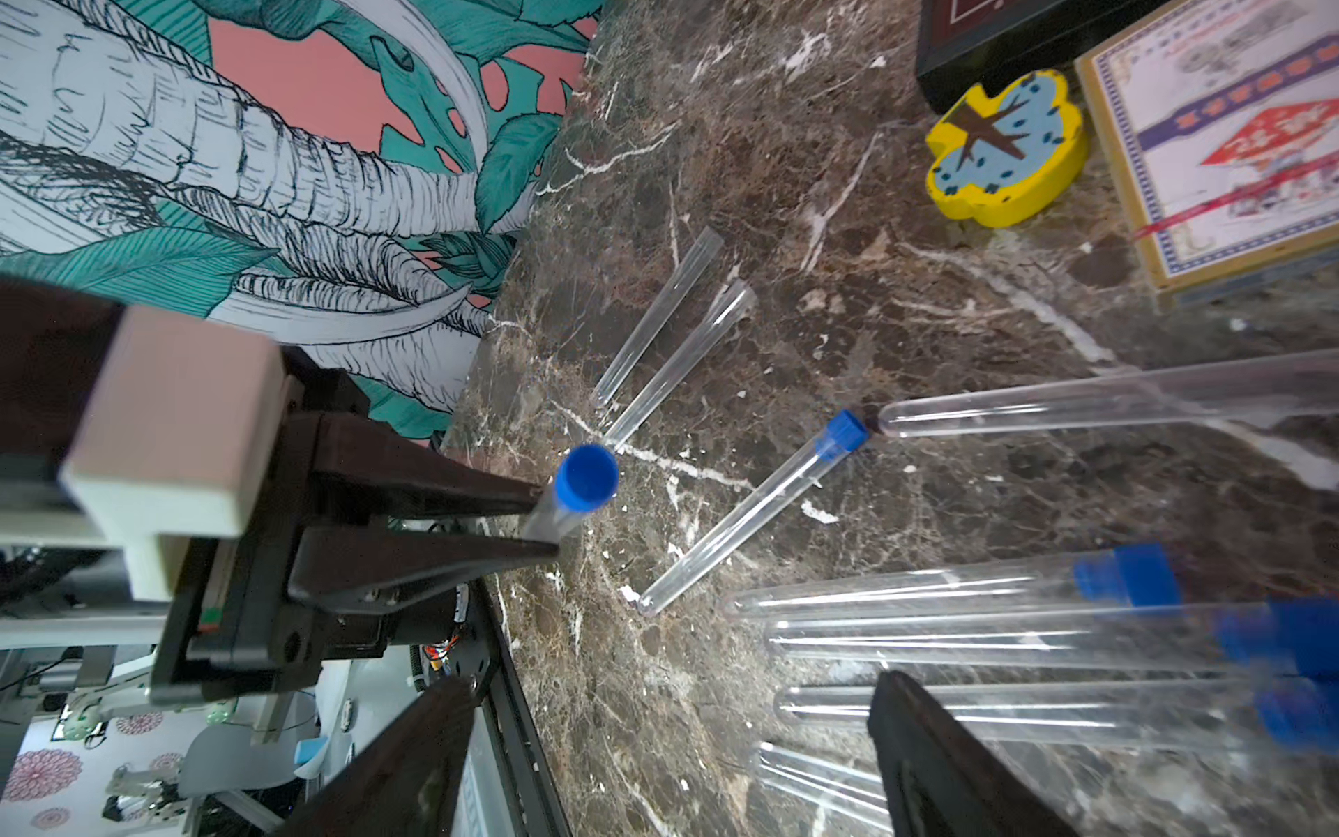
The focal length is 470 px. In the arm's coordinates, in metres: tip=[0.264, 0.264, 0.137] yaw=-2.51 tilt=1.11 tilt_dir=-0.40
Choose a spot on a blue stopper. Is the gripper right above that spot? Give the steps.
Blue stopper: at (588, 472)
Spot straight below the gripper: (911, 679)
Error right in the picture ≈ -0.021 m
Error up in the picture ≈ 0.048 m
Picture right, in the arm's axes = (cos(yaw), sin(yaw)) = (cos(-2.51), sin(-2.51)) = (-0.807, -0.590)
Picture up, in the arm's axes = (-sin(yaw), cos(yaw)) = (0.590, -0.807)
Move = error right × picture right + error up × picture up = -0.021 × (-0.807, -0.590) + 0.048 × (0.590, -0.807) = (0.045, -0.026) m
Target = tip + move = (0.264, 0.264) + (0.045, -0.026) = (0.309, 0.238) m
Distance to move = √(0.045² + (-0.026)²) = 0.052 m
Lined up (within 0.02 m)? 0.052 ≥ 0.02, so no
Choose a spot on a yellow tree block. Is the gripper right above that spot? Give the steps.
Yellow tree block: at (1006, 144)
Spot straight below the gripper: (911, 679)
Error right in the picture ≈ 0.079 m
Error up in the picture ≈ 0.172 m
Picture right, in the arm's axes = (cos(yaw), sin(yaw)) = (cos(-2.51), sin(-2.51)) = (-0.807, -0.590)
Picture up, in the arm's axes = (-sin(yaw), cos(yaw)) = (0.590, -0.807)
Move = error right × picture right + error up × picture up = 0.079 × (-0.807, -0.590) + 0.172 × (0.590, -0.807) = (0.038, -0.185) m
Target = tip + move = (0.264, 0.264) + (0.038, -0.185) = (0.302, 0.079) m
Distance to move = √(0.038² + (-0.185)²) = 0.189 m
Lined up (within 0.02 m)? 0.189 ≥ 0.02, so no
